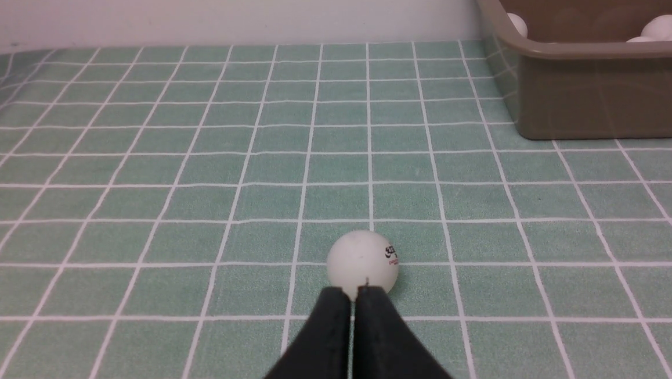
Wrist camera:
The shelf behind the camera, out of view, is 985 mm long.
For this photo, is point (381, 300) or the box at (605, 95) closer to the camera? Of point (381, 300) and the box at (605, 95), the lower depth value goes to point (381, 300).
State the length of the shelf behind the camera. The shelf behind the camera is 985 mm long.
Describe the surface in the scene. It is a flat green surface marked with a grid of pale lines.
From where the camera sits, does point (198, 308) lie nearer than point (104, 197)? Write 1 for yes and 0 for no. 1
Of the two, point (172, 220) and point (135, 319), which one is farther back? In terms of distance to the camera, between point (172, 220) and point (135, 319) the larger belongs to point (172, 220).
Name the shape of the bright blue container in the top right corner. The container in the top right corner is brown, not bright blue, and it looks box-shaped with rounded edges.
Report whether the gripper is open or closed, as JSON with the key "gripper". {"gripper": "closed"}
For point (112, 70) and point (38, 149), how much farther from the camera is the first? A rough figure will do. The depth gap between point (38, 149) and the farther point (112, 70) is 100 mm.
